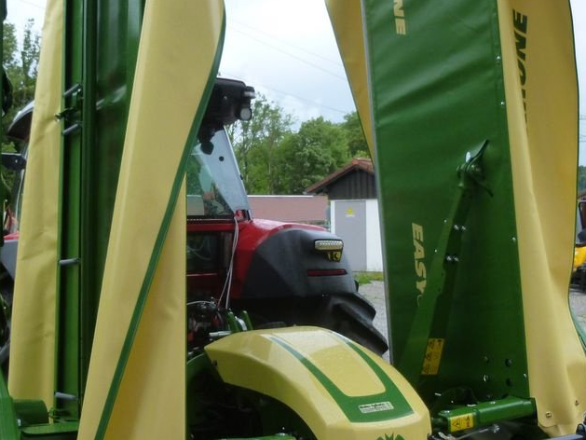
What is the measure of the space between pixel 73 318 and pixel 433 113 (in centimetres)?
171

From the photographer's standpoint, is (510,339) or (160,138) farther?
(510,339)

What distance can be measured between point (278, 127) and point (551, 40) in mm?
59671

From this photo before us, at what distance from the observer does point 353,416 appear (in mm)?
2222

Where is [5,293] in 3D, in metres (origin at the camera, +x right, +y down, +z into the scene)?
(-1.40, 0.36, 3.48)

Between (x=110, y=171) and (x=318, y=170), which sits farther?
(x=318, y=170)

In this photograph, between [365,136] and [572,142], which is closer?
[572,142]

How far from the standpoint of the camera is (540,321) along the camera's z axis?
2784mm

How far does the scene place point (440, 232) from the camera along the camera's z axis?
3153mm

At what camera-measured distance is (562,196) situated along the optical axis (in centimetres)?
295

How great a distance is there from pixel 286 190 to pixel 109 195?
5586 centimetres

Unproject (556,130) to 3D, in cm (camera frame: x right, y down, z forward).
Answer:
(100, -34, 294)

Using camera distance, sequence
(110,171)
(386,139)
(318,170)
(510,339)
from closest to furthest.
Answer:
(110,171)
(510,339)
(386,139)
(318,170)

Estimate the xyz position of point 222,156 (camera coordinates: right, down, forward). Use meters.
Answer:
(-0.38, -0.34, 3.89)

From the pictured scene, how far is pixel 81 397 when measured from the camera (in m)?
2.27

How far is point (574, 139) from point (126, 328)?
1908 millimetres

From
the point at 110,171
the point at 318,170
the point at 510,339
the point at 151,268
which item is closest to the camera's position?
the point at 151,268

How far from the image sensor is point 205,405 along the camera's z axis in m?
3.03

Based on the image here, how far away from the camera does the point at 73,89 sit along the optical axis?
2450 millimetres

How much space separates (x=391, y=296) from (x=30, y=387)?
5.35ft

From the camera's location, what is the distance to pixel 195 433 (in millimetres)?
3061

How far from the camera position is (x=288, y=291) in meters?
3.49

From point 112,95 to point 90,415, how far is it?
993mm
